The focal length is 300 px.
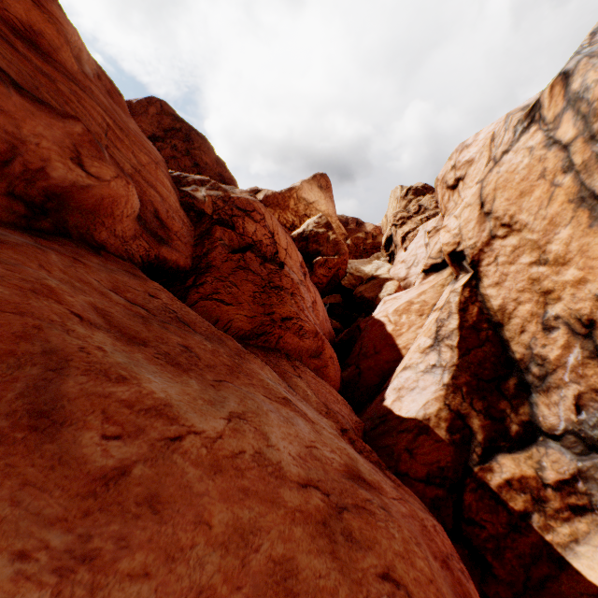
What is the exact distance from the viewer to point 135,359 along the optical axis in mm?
5480

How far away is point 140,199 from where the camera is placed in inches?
555

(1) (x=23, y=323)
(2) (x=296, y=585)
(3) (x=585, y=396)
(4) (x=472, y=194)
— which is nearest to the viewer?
(2) (x=296, y=585)

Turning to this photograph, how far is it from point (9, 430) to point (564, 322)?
14.7 m

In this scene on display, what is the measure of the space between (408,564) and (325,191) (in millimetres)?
62519

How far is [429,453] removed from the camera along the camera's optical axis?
11.0m

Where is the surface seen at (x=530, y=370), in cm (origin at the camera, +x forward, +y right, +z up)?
(1191, 921, -285)

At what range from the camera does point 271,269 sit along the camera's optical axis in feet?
64.6

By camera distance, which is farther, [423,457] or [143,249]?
[143,249]

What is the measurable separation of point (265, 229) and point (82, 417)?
19254mm

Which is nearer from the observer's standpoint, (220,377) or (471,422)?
(220,377)

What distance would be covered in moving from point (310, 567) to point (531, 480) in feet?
34.2

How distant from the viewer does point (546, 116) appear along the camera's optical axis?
1130 centimetres

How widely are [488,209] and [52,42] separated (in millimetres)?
21181

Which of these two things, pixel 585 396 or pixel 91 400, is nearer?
pixel 91 400

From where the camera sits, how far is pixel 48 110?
33.2ft

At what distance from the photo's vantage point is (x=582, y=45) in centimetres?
1088

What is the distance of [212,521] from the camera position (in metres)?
3.80

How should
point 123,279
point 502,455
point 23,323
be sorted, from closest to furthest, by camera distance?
point 23,323
point 123,279
point 502,455

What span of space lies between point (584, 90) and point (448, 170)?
28.1ft

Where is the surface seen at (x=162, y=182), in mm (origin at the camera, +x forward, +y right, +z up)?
(16484, -7547, 6413)

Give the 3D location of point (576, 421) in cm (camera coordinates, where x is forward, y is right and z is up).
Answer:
(1055, 977, -433)

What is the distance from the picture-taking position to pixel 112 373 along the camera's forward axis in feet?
15.5
